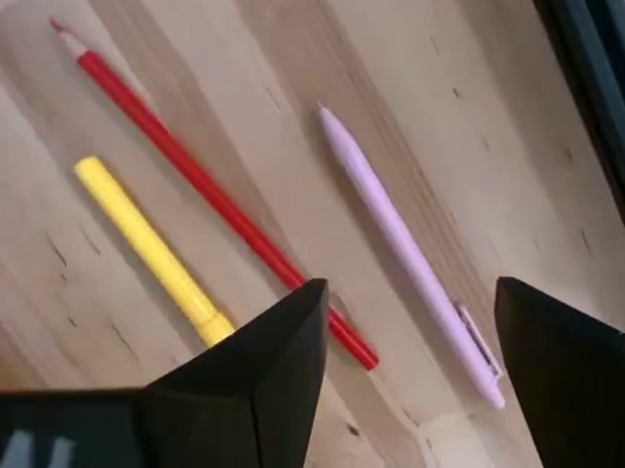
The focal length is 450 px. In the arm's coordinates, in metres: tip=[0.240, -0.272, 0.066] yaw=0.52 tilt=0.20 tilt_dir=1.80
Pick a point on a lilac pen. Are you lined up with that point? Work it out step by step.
Lilac pen: pixel (409, 254)
Where the gripper would land: (391, 235)
Error right in the picture ≈ 0.008 m
Error up in the picture ≈ -0.008 m
Picture right, in the arm's axes = (cos(yaw), sin(yaw)) = (cos(0.52), sin(0.52)) = (0.868, 0.497)
Picture up, in the arm's axes = (-sin(yaw), cos(yaw)) = (-0.497, 0.868)
Move = error right · picture right + error up · picture up = 0.008 · (0.868, 0.497) + (-0.008) · (-0.497, 0.868) = (0.011, -0.003) m
New position = tip + move = (0.240, -0.272) + (0.011, -0.003) = (0.251, -0.275) m
Distance to move = √(0.011² + (-0.003)²) = 0.011 m
Lined up (within 0.02 m)? 0.011 < 0.02, so yes
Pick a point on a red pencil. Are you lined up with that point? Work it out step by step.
Red pencil: pixel (207, 191)
Where the gripper would land: (391, 235)
Error right in the picture ≈ -0.071 m
Error up in the picture ≈ 0.017 m
Picture right, in the arm's axes = (cos(yaw), sin(yaw)) = (cos(0.52), sin(0.52)) = (0.868, 0.497)
Picture up, in the arm's axes = (-sin(yaw), cos(yaw)) = (-0.497, 0.868)
Move = error right · picture right + error up · picture up = -0.071 · (0.868, 0.497) + 0.017 · (-0.497, 0.868) = (-0.070, -0.021) m
New position = tip + move = (0.240, -0.272) + (-0.070, -0.021) = (0.170, -0.293) m
Distance to move = √((-0.070)² + (-0.021)²) = 0.073 m
Lined up (within 0.02 m)? 0.073 ≥ 0.02, so no
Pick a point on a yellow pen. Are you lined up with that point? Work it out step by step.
Yellow pen: pixel (153, 254)
Where the gripper would land: (391, 235)
Error right in the picture ≈ -0.091 m
Error up in the picture ≈ -0.006 m
Picture right, in the arm's axes = (cos(yaw), sin(yaw)) = (cos(0.52), sin(0.52)) = (0.868, 0.497)
Picture up, in the arm's axes = (-sin(yaw), cos(yaw)) = (-0.497, 0.868)
Move = error right · picture right + error up · picture up = -0.091 · (0.868, 0.497) + (-0.006) · (-0.497, 0.868) = (-0.076, -0.050) m
New position = tip + move = (0.240, -0.272) + (-0.076, -0.050) = (0.164, -0.322) m
Distance to move = √((-0.076)² + (-0.050)²) = 0.091 m
Lined up (within 0.02 m)? 0.091 ≥ 0.02, so no
